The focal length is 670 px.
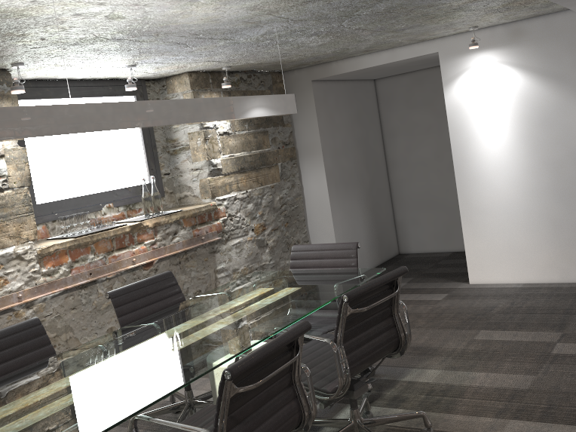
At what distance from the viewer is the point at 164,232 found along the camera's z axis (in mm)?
4998

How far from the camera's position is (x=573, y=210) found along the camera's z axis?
17.2ft

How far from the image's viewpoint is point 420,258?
7.26m

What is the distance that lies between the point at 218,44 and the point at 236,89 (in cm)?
162

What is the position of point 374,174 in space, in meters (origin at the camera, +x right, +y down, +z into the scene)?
(0.95, -0.46, 7.29)

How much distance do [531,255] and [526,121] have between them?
1.12 m

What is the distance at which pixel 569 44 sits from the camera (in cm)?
502

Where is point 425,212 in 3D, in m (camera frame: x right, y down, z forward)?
(1.54, -0.04, 7.40)

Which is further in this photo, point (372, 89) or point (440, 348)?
point (372, 89)

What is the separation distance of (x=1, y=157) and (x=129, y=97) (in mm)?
1544

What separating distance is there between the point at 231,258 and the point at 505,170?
2.40 meters

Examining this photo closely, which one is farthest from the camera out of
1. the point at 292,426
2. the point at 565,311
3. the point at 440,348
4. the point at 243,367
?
the point at 565,311

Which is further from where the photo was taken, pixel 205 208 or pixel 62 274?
pixel 205 208

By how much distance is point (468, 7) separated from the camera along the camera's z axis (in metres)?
4.19

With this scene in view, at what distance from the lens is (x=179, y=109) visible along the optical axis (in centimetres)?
302

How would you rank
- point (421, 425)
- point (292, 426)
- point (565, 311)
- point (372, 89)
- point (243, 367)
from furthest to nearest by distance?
point (372, 89)
point (565, 311)
point (421, 425)
point (292, 426)
point (243, 367)

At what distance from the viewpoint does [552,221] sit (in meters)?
5.34

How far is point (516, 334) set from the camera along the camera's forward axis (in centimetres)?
436

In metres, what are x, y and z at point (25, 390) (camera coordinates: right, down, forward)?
(-0.98, 0.65, 2.56)

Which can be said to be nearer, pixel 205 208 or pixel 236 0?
pixel 236 0

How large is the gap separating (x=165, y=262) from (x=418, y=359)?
6.44 feet

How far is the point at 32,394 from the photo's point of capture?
250 cm

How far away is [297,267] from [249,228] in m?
1.81
